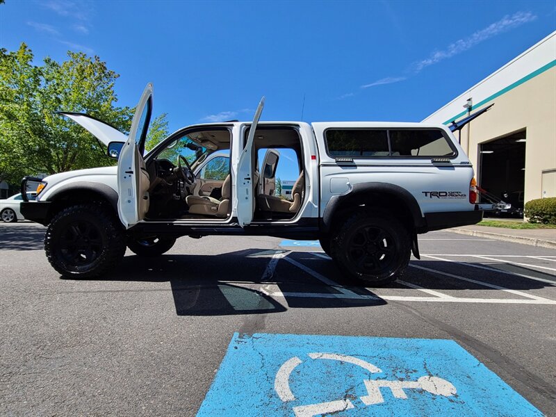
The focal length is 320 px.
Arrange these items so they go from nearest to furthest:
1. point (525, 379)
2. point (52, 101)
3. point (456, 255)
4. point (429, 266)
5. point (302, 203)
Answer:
point (525, 379) → point (302, 203) → point (429, 266) → point (456, 255) → point (52, 101)

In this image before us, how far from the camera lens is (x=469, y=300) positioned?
3.88 meters

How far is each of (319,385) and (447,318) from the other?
191 cm

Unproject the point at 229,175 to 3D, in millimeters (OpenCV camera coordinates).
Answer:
(-651, -445, 4352)

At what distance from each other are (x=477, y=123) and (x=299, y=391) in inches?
945

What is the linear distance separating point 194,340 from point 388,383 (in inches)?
60.1

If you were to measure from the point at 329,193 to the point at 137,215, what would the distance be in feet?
8.00

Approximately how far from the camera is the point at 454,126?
4.83 meters

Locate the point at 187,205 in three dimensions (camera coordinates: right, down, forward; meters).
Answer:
(-1.39, -0.05, 4.96)

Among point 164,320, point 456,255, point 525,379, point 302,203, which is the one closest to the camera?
point 525,379

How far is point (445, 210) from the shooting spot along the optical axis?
420cm

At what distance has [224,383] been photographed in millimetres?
2088

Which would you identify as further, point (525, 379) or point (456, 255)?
point (456, 255)

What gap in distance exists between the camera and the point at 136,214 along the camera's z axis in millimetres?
3980

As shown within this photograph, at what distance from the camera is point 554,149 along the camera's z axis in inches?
600

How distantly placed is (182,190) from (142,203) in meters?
1.02

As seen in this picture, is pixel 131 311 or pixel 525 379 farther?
pixel 131 311

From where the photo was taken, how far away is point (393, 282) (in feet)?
15.0

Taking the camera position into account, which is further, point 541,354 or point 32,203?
point 32,203

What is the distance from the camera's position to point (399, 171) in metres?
4.17

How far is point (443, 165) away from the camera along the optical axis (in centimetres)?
423

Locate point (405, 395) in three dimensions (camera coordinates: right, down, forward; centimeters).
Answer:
(78, 114, 197)

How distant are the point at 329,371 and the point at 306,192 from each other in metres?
2.49
